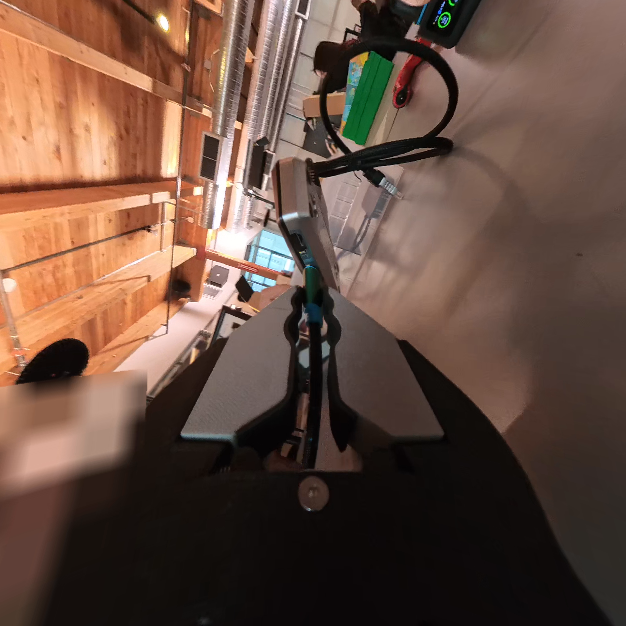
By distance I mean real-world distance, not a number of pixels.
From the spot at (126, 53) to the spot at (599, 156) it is 4.60 m.
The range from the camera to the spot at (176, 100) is 3.40 m.
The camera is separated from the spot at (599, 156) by 0.10 m.
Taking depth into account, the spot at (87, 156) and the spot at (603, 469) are 4.19 m apart.
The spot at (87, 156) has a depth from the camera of 2.89 m.
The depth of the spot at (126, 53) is 2.95 m.
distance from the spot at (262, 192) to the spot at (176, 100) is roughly 1.61 m
